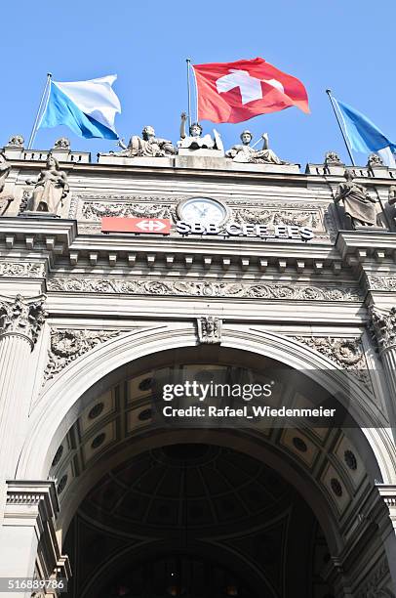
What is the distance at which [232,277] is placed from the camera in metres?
18.5

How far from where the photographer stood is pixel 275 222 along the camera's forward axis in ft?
67.6

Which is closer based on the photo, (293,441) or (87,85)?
(293,441)

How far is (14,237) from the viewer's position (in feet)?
57.9

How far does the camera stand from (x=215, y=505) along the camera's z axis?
26.7 m

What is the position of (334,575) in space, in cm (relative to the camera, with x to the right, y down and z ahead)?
(401, 812, 1803)

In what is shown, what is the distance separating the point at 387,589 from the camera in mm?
15266

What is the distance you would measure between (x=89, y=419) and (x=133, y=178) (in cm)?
876

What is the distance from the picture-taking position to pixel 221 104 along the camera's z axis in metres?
24.1

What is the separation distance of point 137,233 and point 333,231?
6535 mm

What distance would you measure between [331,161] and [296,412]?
394 inches

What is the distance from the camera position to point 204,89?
79.8 feet

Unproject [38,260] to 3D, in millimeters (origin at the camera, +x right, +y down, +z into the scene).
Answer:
(-4589, -1109, 17609)

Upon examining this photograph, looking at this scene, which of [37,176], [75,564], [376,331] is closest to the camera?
[376,331]

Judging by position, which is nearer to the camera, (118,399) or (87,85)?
(118,399)

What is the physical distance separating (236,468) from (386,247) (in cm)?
1222

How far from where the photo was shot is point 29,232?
17.6m

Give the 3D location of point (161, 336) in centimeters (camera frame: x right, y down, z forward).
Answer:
(-103, 105, 1719)

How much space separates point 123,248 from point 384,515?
10083 millimetres

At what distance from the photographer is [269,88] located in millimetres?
24312

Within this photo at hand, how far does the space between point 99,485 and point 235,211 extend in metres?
12.1

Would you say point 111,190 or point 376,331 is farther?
point 111,190

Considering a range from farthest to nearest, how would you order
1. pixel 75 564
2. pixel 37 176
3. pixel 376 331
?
1. pixel 75 564
2. pixel 37 176
3. pixel 376 331
